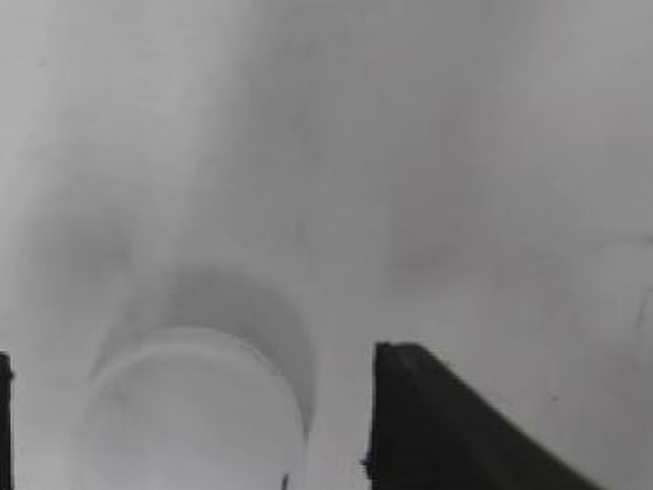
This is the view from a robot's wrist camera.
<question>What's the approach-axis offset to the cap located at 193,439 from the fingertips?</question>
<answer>0.013 m.</answer>
